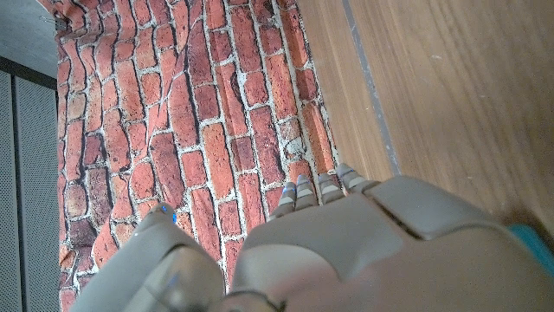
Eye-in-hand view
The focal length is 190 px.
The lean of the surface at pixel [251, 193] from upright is 9°.
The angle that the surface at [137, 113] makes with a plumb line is 19°.
